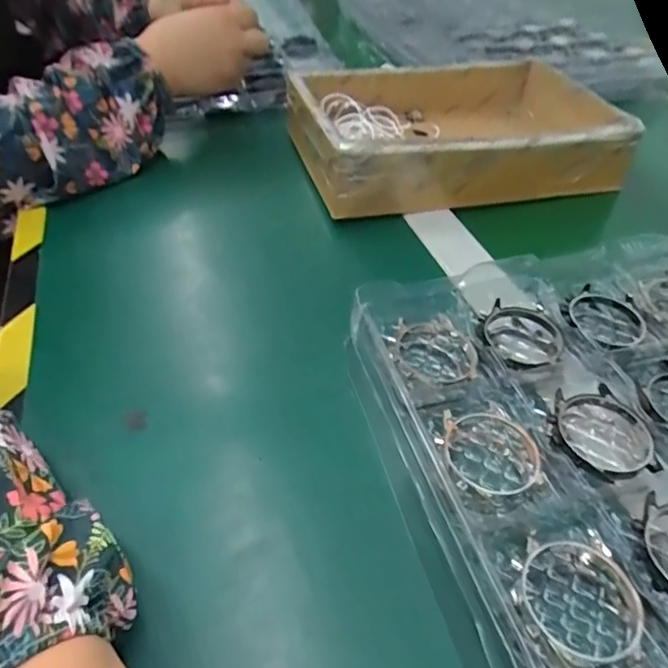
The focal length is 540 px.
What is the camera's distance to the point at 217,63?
22.95 inches

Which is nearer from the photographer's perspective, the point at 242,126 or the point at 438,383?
the point at 438,383

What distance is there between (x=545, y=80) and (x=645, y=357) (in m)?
0.40

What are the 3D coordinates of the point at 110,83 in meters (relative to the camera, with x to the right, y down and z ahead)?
(-0.207, -0.232, 0.504)

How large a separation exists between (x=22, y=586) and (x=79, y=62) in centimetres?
52.3

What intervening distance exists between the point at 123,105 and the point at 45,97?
0.06m

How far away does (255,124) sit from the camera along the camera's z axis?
24.57 inches

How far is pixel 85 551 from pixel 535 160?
42.8 centimetres

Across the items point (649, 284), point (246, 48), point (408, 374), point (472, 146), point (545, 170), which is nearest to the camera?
point (408, 374)

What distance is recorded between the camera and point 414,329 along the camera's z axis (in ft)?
1.06

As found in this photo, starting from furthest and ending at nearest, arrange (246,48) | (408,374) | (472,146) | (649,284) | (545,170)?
(246,48) > (545,170) > (472,146) > (649,284) > (408,374)

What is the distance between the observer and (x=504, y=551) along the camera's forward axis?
0.756ft

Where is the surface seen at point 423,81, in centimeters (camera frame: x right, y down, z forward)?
(9.7, -27.4, 59.1)

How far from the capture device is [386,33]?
838 mm

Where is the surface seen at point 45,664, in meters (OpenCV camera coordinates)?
(-0.090, 0.103, 0.169)

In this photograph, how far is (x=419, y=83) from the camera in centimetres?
59.0

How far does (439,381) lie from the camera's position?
0.976ft

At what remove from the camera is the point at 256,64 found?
0.72m

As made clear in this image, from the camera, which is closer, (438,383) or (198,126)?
(438,383)

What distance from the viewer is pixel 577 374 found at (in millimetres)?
305

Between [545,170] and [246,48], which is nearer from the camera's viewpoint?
[545,170]

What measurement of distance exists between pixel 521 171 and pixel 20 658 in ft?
1.50

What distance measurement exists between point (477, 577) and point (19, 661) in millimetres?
168
